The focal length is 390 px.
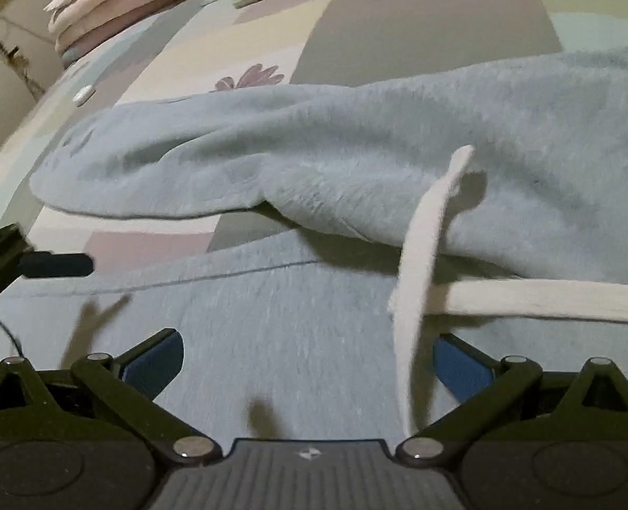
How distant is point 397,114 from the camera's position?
20.1 cm

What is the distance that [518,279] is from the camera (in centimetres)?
14.9

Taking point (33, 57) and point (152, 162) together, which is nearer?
point (152, 162)

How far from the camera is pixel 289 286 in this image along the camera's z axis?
0.207 meters

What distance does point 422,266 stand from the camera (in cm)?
14.0

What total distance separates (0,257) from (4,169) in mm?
825

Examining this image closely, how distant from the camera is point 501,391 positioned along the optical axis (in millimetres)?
74

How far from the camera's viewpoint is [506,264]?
15.0 centimetres

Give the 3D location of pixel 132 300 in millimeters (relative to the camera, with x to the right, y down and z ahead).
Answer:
(-130, 33, 256)

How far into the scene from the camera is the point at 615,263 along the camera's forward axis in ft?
0.427

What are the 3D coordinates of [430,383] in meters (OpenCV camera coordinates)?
(0.048, 0.053, 0.150)

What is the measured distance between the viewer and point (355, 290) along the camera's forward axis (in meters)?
0.190

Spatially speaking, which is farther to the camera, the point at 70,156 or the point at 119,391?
the point at 70,156

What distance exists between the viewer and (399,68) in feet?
0.886

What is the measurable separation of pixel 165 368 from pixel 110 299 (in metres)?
0.188

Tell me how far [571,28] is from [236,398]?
36.3 centimetres

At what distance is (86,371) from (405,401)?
117mm

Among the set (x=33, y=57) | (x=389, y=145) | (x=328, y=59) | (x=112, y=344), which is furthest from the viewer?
(x=33, y=57)

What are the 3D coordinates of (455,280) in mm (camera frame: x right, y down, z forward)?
(63, 11, 165)

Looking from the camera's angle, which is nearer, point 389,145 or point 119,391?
point 119,391

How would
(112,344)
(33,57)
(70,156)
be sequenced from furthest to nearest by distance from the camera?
(33,57) > (70,156) > (112,344)

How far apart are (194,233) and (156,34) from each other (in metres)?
0.682

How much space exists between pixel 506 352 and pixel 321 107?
175 millimetres
